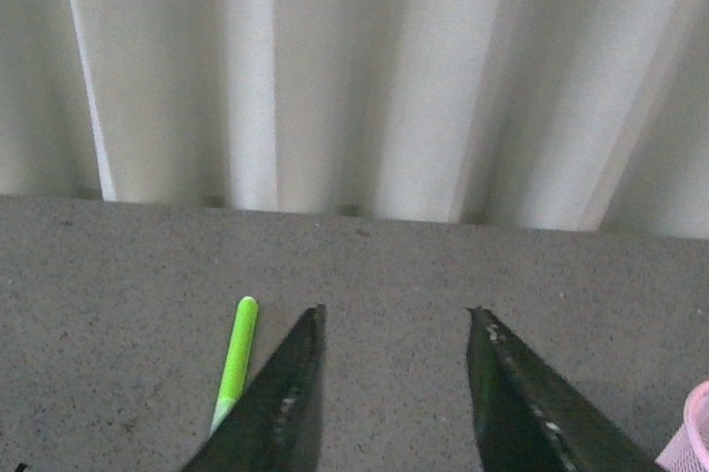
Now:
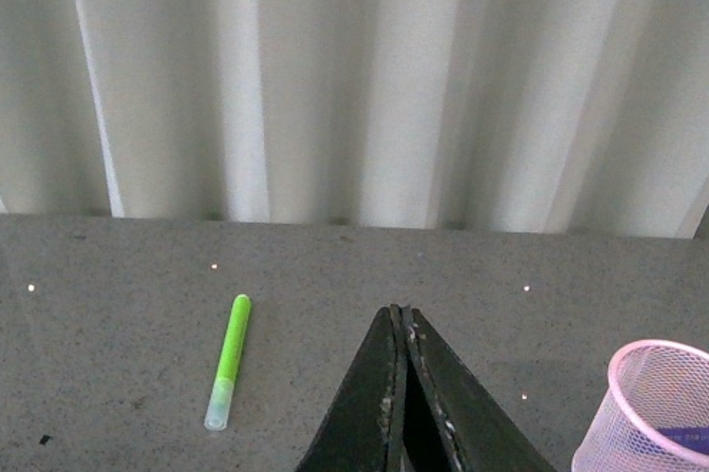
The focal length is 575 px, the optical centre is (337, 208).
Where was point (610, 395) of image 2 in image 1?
[684, 437]
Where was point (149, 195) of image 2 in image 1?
[145, 178]
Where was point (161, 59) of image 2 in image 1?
[160, 26]
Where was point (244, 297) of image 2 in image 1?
[250, 300]
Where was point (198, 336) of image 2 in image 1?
[198, 344]
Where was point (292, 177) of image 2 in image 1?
[304, 163]
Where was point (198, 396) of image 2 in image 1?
[198, 418]
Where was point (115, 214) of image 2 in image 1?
[106, 198]
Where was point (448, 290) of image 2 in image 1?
[476, 295]
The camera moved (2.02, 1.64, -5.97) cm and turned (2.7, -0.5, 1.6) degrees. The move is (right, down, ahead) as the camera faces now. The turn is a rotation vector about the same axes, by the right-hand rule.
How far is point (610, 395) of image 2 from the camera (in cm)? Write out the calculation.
Match in image 1: (684, 437)
Lens distortion: small
With the camera's turn undone = (684, 437) rotated by (-2.7, 0.5, -1.6) degrees = (705, 460)
Disparity in x = 705 - 610 = 95 px
Pixels from centre = 705 - 337 = 368 px
Depth = (focal length × move right - pixels from centre × move ahead) / disparity = (575 × 2.02 - 368 × (-5.97)) / 95 = (1161.5 - (-2196.96)) / 95 = 3358.46 / 95 = 35.4 cm
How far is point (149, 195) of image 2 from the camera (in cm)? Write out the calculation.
Match in image 1: (145, 178)
Lens distortion: small
With the camera's turn undone = (145, 178) rotated by (-2.7, 0.5, -1.6) degrees = (150, 210)
Disparity in y = 210 - 195 = 15 px
Pixels from centre = 210 - 208 = 2 px
Depth = (focal length × move down - pixels from centre × move ahead) / disparity = (575 × 1.64 - 2 × (-5.97)) / 15 = (943 - (-11.94)) / 15 = 954.94 / 15 = 63.7 cm
